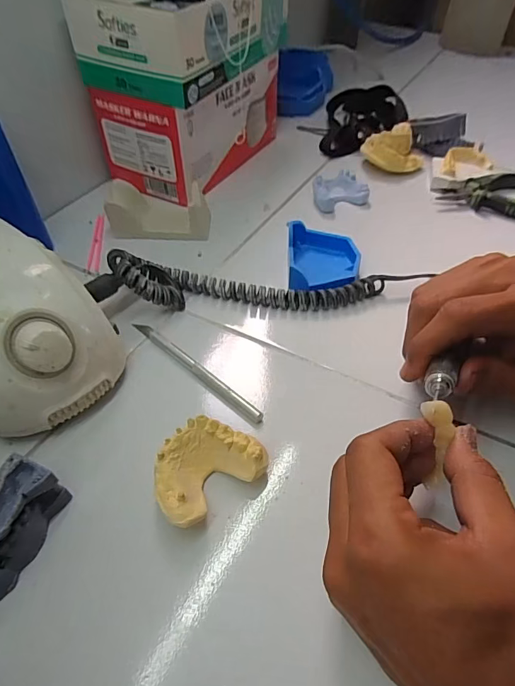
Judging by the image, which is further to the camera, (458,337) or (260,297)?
(260,297)

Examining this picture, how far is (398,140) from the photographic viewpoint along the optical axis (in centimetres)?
51.7

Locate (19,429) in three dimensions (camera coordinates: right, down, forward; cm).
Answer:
(-14.8, 5.8, 25.2)

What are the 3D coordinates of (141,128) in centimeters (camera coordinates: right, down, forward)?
(-10.5, -18.3, 43.7)

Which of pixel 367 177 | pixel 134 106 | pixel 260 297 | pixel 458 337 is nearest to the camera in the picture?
pixel 458 337

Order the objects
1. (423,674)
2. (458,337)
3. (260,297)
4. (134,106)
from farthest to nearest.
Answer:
(134,106) > (260,297) > (458,337) > (423,674)

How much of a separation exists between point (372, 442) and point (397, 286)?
8.69 inches

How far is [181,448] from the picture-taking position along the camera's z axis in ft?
0.794

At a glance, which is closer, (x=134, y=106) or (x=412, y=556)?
(x=412, y=556)

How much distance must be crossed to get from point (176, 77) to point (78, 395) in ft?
0.915

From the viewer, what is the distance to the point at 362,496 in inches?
6.26

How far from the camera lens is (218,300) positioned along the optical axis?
0.369m

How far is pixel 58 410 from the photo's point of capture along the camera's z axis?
0.257 metres

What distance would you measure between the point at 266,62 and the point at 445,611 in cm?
54.1

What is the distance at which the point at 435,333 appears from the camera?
0.236 metres

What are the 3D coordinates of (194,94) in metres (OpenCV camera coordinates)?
(-0.052, -0.199, 0.412)

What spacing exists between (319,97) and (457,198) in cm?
27.6

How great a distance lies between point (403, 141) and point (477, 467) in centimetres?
43.8

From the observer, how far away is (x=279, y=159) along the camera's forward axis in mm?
556

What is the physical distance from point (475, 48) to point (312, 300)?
79.3cm

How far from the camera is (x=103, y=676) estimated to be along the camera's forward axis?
0.281 m

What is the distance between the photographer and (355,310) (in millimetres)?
361

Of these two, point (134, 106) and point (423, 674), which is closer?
point (423, 674)
